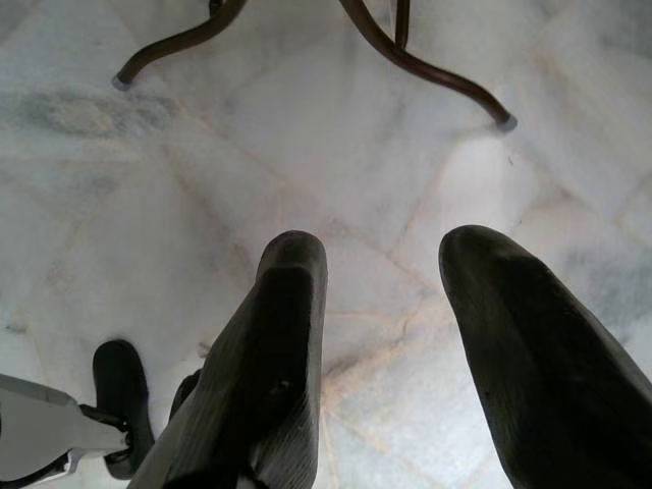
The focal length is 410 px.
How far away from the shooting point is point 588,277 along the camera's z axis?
63.6 centimetres

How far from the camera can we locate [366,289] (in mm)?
634

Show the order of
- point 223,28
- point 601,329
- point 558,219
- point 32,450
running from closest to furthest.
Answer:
point 601,329 < point 32,450 < point 223,28 < point 558,219

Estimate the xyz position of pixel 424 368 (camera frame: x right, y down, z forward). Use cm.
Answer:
(15.6, 20.0, 61.6)

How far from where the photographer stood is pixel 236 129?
2.202ft

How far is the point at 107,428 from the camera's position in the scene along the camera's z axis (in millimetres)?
511

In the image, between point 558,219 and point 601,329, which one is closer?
point 601,329

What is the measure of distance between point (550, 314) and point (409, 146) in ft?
2.076

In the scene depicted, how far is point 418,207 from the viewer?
25.65 inches

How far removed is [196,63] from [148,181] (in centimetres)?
21.7

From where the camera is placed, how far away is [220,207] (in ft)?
2.149

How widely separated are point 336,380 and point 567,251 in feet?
1.377

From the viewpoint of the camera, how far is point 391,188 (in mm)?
656

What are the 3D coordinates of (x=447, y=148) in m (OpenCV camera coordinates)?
(0.207, -0.145, 0.665)

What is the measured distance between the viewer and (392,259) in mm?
640

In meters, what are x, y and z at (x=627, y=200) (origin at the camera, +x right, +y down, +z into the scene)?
(0.497, -0.059, 0.653)

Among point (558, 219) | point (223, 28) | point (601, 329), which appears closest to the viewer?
point (601, 329)

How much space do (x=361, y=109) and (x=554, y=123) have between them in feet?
1.066

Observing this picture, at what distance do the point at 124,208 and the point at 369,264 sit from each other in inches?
15.87

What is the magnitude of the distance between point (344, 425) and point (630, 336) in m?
0.463

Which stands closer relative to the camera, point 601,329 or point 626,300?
point 601,329

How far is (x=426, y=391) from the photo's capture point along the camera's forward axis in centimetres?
61.1
